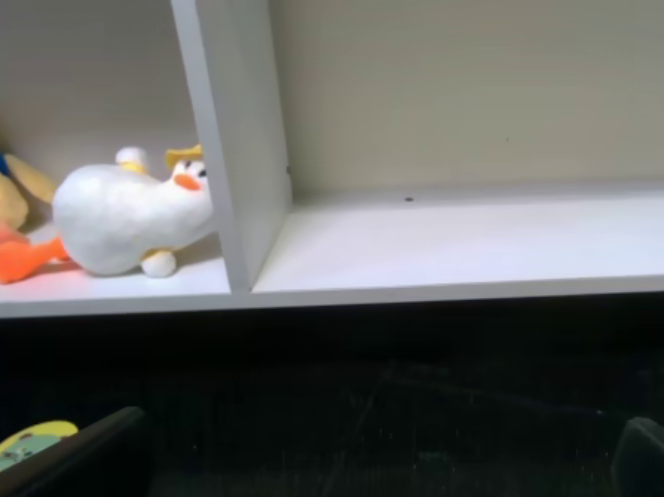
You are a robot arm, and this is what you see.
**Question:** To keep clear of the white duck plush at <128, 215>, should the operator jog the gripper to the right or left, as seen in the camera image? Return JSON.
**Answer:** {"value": "right"}

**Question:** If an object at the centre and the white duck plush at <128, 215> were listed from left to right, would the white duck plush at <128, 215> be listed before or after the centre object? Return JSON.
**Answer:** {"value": "before"}

